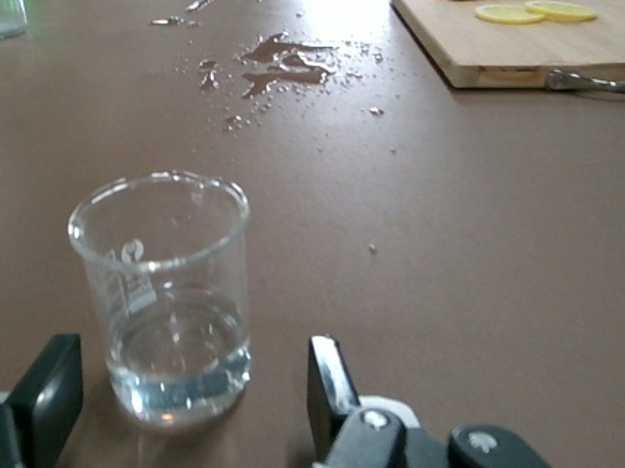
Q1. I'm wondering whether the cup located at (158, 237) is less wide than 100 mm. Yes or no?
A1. yes

